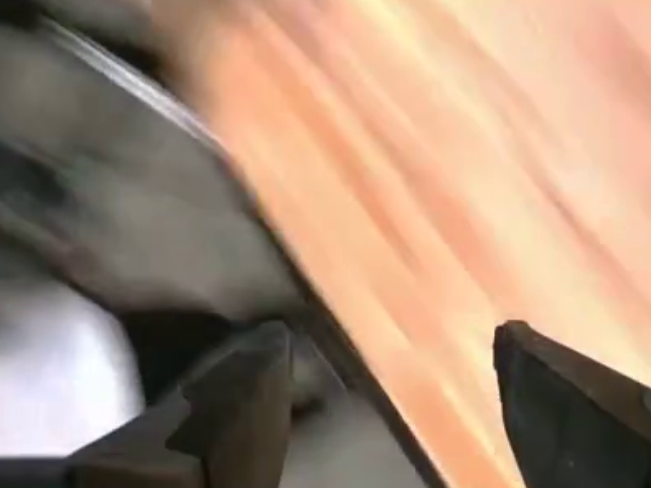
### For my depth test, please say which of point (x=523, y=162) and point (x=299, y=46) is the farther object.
Point (x=299, y=46).

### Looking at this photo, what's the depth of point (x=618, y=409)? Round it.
Roughly 7 cm.

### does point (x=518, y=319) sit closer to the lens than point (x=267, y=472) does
No.

